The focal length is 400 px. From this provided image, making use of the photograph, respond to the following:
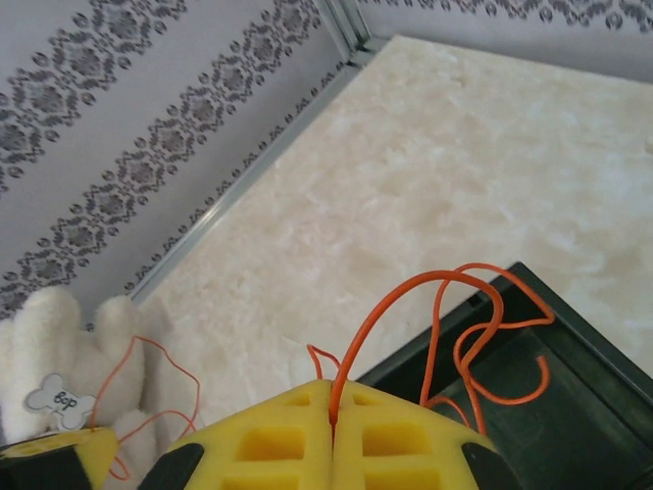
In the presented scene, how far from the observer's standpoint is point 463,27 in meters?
0.45

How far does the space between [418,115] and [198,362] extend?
14.03 inches

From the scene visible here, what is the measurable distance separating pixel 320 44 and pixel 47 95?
0.37 meters

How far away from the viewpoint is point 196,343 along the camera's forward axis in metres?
0.43

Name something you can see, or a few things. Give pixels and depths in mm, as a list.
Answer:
- black bin (551, 408): 253 mm

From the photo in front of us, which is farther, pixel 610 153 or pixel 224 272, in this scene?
pixel 224 272

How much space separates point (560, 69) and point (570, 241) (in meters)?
0.19

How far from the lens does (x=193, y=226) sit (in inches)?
23.60

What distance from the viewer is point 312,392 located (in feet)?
0.27

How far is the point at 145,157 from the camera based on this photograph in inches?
21.10

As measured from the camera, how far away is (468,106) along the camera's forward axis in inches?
16.28

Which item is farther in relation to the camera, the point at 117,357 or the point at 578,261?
the point at 117,357

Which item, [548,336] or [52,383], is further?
[52,383]

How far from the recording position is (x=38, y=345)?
0.36 meters

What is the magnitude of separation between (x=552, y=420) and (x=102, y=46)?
55.6cm

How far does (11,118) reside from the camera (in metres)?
0.43

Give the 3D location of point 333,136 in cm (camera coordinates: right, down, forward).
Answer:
(0.8, -13.9, 49.6)

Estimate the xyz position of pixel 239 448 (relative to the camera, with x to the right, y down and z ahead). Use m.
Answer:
(-0.014, 0.033, 0.065)
